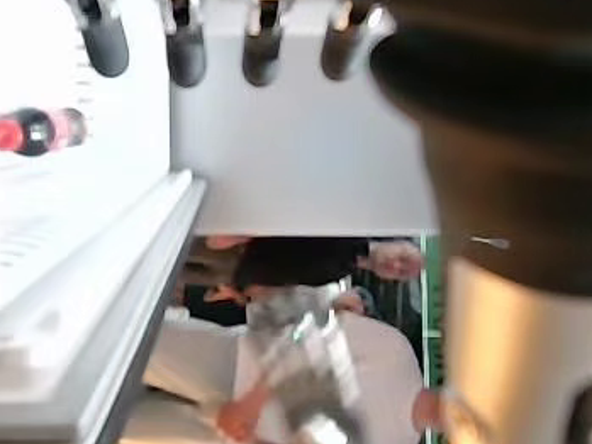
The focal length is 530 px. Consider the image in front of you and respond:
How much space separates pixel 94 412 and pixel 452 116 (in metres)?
0.176

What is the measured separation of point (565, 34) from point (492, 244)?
0.099 feet

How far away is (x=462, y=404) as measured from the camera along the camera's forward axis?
10.4 cm

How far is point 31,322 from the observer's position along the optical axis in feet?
0.745

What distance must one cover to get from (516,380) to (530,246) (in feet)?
0.094

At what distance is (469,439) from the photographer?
4.23 inches

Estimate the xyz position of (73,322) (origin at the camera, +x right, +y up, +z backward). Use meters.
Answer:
(-0.106, -0.048, -0.241)

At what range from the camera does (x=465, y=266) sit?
84 millimetres

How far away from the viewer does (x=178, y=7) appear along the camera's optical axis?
0.157 meters

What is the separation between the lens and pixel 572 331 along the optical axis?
8.0 cm

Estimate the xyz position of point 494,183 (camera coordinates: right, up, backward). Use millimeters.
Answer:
(25, 5, -70)

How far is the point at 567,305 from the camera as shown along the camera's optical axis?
0.078 metres

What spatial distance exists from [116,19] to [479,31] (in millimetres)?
125

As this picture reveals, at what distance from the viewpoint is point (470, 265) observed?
0.270 ft

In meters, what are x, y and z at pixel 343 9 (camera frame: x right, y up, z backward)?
(0.012, 0.059, -0.149)

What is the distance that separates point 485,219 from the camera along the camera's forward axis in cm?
7.5
